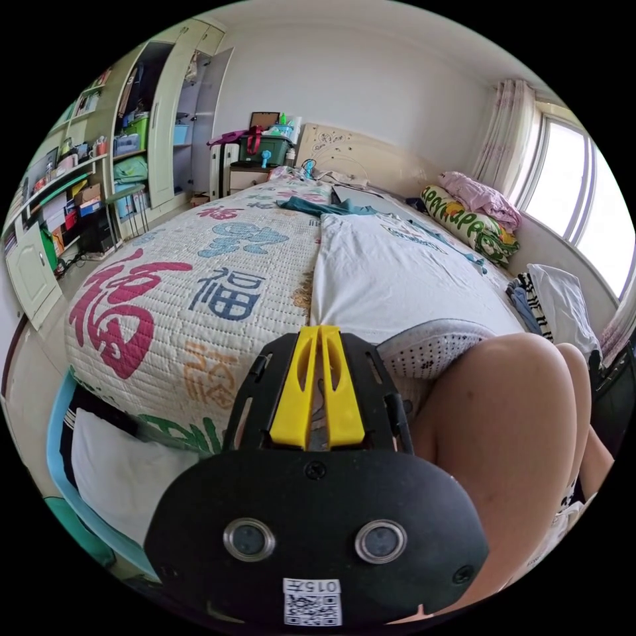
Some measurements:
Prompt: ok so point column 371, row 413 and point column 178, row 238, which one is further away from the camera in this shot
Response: point column 178, row 238

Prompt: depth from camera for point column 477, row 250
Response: 1379 millimeters

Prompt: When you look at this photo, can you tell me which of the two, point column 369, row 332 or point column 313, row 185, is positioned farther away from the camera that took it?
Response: point column 313, row 185

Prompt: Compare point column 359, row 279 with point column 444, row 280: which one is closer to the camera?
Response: point column 359, row 279

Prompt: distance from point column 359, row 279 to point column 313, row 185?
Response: 1612 millimeters

